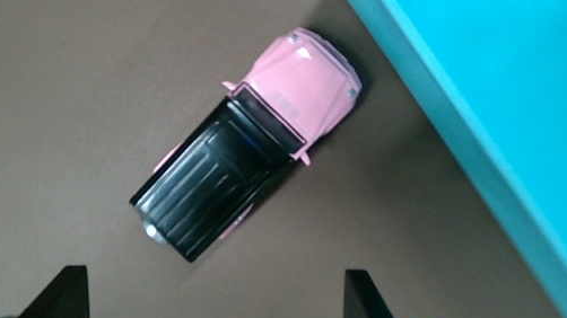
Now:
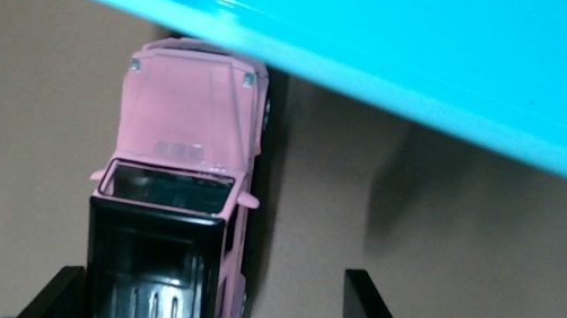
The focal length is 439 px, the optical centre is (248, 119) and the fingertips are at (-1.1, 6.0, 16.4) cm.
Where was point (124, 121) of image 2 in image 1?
[263, 63]
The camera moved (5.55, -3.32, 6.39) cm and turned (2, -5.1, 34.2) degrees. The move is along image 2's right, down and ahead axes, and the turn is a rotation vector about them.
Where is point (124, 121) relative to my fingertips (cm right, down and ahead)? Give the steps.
Match in image 1: (263, 63)
Lens distortion: small
With the camera's turn undone = (263, 63) rotated by (-2, 5.1, -34.2) degrees = (270, 67)
Shift in x = 270 - 124 = 146 px
Pixels from centre = 270 - 248 = 22 px
Depth = (focal length * move right - pixels from centre * move ahead) / shift = (439 * 5.55 - 22 * 6.39) / 146 = (2436.45 - 140.58) / 146 = 2295.87 / 146 = 15.7 cm
Right of the camera = (x - centre x) * depth / focal length = (124 - 248) * 15.7 / 439 = -4.4 cm
Down from the camera = (y - centre y) * depth / focal length = (121 - 119) * 15.7 / 439 = 0.1 cm
Offset = (right, down, depth) - fingertips = (-4.4, 0.1, 15.7) - (-1.1, 6.0, 16.4) = (-3.3, -5.9, -0.7) cm
Would closing now pinch that exact spot? no
